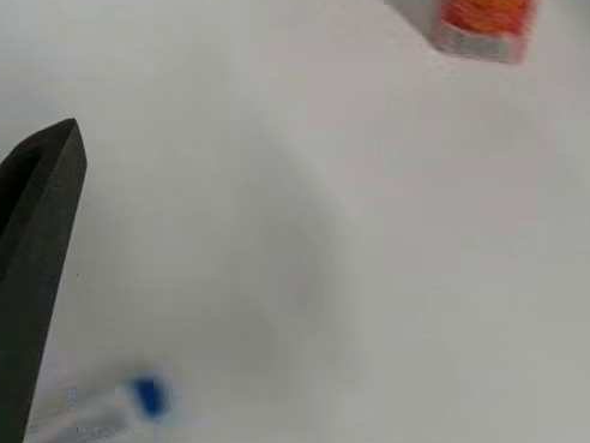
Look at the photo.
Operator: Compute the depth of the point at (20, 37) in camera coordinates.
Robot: 33.2 cm
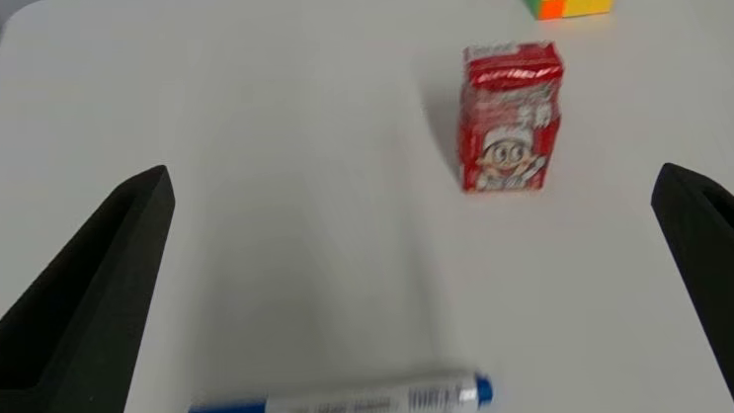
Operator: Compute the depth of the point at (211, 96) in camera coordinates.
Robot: 45.7 cm
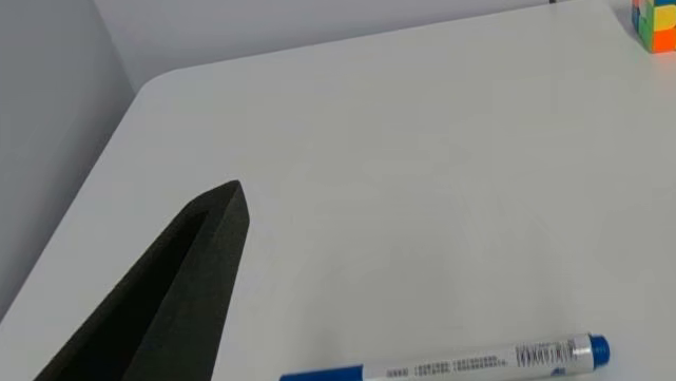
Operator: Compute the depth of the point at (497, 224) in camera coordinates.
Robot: 37.2 cm
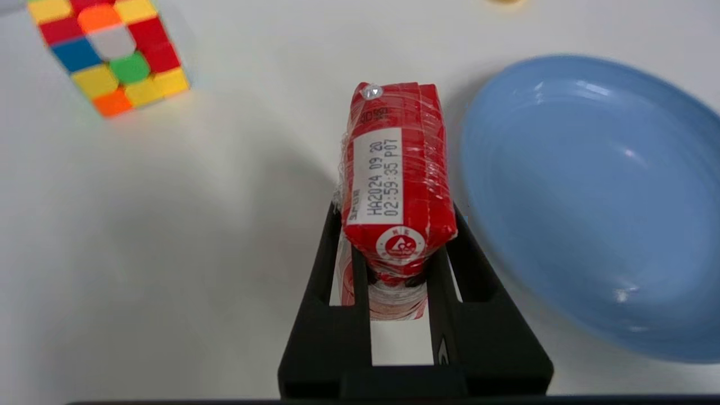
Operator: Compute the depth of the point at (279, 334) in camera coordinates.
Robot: 17.9 cm
